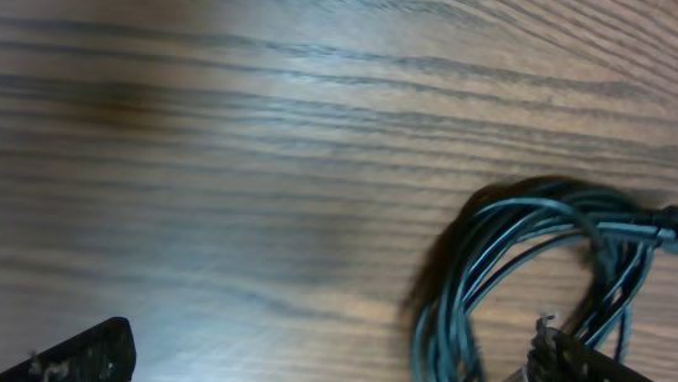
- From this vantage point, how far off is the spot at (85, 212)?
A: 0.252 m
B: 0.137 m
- B
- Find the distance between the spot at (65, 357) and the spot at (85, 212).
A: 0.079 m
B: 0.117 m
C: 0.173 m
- A
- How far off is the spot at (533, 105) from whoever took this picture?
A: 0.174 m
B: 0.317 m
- A
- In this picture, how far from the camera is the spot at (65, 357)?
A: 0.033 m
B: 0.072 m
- B
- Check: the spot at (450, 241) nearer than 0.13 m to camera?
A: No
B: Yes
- A
